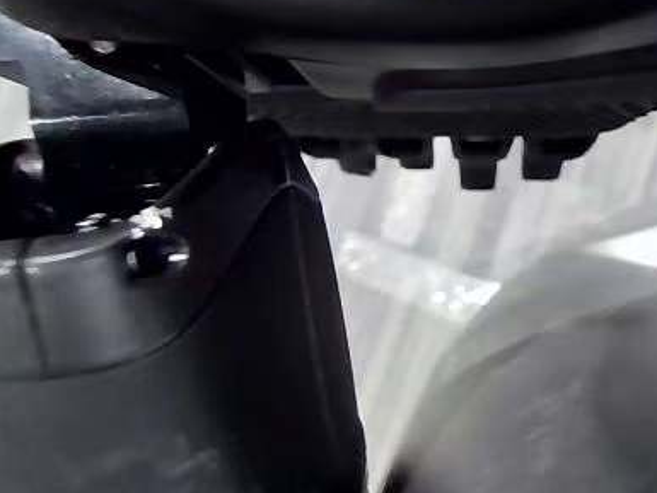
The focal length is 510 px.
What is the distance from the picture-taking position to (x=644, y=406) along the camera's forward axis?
13.7 centimetres

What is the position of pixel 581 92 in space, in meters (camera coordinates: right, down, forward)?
(0.032, -0.019, 0.060)

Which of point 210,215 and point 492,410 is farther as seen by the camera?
point 492,410

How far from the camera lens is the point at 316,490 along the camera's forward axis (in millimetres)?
72

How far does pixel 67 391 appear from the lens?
5.5 centimetres

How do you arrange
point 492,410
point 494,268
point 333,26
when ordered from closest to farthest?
1. point 333,26
2. point 492,410
3. point 494,268

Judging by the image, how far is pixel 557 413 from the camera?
0.514 ft

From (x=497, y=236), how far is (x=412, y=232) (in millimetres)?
118

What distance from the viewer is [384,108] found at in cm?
6.8

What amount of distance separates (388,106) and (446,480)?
0.062 metres

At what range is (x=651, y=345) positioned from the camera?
124 millimetres

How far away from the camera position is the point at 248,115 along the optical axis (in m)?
0.068

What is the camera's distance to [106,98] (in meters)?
0.063

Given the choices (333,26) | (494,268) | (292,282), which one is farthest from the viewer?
(494,268)

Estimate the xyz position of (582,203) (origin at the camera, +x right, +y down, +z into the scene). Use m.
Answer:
(0.331, -0.055, 0.637)

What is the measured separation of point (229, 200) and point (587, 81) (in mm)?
44

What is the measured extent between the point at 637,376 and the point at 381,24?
13.8 centimetres

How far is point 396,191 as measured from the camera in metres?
0.730

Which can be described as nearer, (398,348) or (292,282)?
(292,282)

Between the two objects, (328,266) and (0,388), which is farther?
(328,266)

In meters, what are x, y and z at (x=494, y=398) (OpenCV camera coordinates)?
(0.039, 0.036, 0.122)

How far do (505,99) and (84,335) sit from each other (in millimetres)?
54

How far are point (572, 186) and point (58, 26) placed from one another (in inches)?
26.81
